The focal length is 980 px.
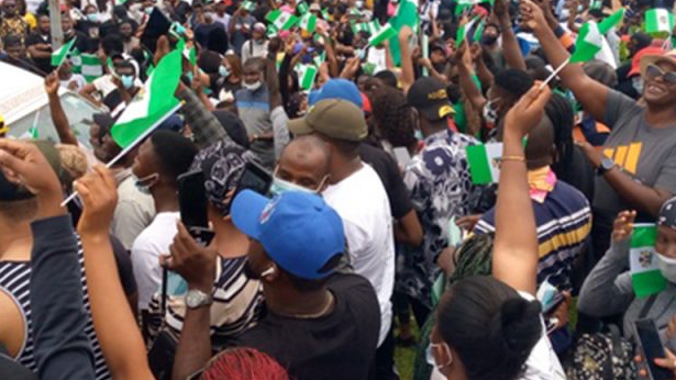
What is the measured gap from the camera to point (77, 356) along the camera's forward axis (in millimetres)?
2538

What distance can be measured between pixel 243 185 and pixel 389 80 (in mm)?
3615

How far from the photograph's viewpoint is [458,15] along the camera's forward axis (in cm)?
1495

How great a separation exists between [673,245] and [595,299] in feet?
2.04

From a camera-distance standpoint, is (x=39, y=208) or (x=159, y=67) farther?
(x=159, y=67)

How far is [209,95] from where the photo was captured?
8643 mm

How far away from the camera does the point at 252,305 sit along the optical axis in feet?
10.6

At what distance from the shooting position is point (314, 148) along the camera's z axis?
406 centimetres

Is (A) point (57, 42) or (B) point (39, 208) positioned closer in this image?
(B) point (39, 208)

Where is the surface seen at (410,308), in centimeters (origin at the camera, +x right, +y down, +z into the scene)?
(47, 76, 632)

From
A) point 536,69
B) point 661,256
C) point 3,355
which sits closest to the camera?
point 3,355

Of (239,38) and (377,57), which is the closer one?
(377,57)

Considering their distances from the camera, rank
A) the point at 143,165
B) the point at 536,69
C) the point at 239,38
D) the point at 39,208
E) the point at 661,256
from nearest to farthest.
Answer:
the point at 39,208
the point at 661,256
the point at 143,165
the point at 536,69
the point at 239,38

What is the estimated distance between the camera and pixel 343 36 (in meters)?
12.2

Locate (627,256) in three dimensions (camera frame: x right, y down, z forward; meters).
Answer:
(1.11, 0.26, 3.79)

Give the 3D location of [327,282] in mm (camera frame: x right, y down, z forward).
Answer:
(-35, 294, 3113)

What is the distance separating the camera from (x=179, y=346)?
278cm

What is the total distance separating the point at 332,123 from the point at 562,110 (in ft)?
3.73

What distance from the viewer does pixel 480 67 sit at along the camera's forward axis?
25.8 feet

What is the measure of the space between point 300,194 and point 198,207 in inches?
20.3

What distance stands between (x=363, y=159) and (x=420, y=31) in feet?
18.3

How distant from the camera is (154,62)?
6.93 meters

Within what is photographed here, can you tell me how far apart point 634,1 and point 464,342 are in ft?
51.3
